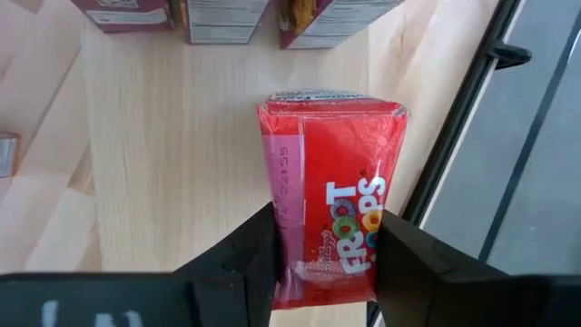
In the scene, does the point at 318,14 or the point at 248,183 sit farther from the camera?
the point at 248,183

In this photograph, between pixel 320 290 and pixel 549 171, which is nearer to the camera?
pixel 320 290

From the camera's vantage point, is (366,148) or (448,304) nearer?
(448,304)

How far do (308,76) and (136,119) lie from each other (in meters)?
0.114

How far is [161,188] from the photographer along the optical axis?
17.9 cm

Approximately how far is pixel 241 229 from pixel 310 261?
0.022 meters

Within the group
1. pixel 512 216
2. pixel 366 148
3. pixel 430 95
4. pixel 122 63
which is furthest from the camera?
pixel 512 216

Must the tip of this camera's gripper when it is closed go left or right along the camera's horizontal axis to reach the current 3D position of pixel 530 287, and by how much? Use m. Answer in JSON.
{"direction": "right", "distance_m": 0.020}

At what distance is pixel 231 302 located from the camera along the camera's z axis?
4.9 centimetres

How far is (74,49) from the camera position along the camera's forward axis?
0.289m

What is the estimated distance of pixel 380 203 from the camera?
0.267 feet

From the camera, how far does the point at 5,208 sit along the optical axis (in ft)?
0.933

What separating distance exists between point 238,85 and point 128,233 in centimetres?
11.3

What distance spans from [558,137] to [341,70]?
1969 millimetres

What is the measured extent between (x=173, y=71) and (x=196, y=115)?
30 millimetres

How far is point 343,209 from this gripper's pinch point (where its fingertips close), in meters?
0.030

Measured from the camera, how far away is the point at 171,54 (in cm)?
17.7

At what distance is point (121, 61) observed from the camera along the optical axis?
16.8 centimetres

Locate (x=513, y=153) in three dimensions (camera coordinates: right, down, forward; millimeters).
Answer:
(1150, -64, 1504)

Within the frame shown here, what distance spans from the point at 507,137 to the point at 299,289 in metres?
1.777

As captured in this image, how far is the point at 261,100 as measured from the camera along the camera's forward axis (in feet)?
0.642

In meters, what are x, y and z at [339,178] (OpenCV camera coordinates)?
(0.013, 0.003, 0.078)

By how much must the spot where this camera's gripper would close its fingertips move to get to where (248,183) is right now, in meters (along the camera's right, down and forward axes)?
(-0.040, -0.007, 0.087)

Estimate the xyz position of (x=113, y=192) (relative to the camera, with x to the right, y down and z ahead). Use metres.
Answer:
(-0.105, 0.016, 0.171)

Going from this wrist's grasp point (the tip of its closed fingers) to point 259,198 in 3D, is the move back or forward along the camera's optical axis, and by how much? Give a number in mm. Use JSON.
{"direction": "forward", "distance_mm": 90}

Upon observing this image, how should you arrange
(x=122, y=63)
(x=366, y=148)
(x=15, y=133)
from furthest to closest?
1. (x=15, y=133)
2. (x=122, y=63)
3. (x=366, y=148)

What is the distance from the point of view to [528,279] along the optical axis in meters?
0.038
